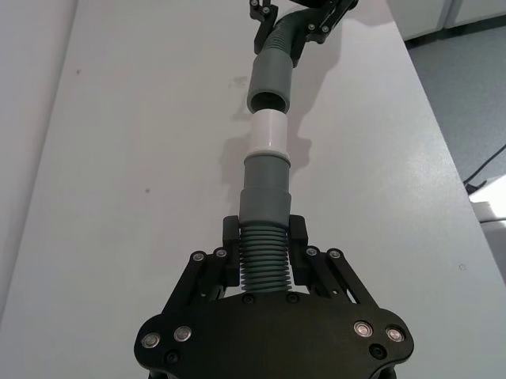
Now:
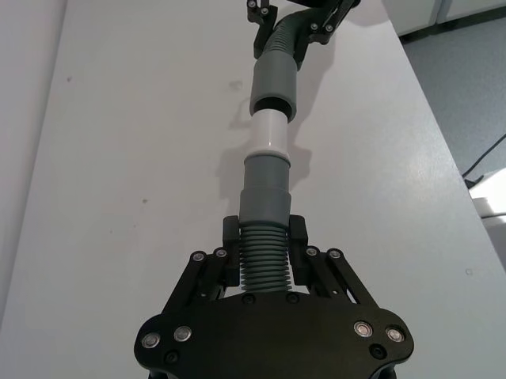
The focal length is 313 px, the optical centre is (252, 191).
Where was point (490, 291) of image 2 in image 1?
[483, 287]
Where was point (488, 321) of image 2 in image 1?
[479, 316]
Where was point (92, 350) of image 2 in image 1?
[91, 332]
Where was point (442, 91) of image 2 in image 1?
[448, 96]
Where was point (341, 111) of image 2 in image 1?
[343, 109]
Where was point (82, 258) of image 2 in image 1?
[85, 244]
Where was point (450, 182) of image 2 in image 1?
[448, 179]
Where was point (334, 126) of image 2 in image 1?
[335, 122]
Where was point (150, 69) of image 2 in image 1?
[157, 63]
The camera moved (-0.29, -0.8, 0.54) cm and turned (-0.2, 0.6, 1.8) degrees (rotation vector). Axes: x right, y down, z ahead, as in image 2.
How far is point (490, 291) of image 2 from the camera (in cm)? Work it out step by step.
In image 1: (483, 287)
Lens distortion: small
With the camera's turn undone = (483, 287) rotated by (0.2, -0.6, -1.8) degrees = (481, 278)
Shift in y = 278 − 291 = -13 px
Pixels from centre = 278 − 191 = 87 px
Depth = (focal length × move down − pixels from centre × move ahead) / shift = (313 × (-0.8) − 87 × 0.54) / (-13) = (-250.4 − 46.98) / (-13) = -297.38 / (-13) = 22.9 cm
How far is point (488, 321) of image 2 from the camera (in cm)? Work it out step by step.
In image 1: (479, 316)
Lens distortion: small
With the camera's turn undone = (479, 316) rotated by (0.2, -0.6, -1.8) degrees = (477, 307)
Shift in y = 307 − 321 = -14 px
Pixels from centre = 307 − 191 = 116 px
Depth = (focal length × move down − pixels from centre × move ahead) / shift = (313 × (-0.8) − 116 × 0.54) / (-14) = (-250.4 − 62.64) / (-14) = -313.04 / (-14) = 22.4 cm
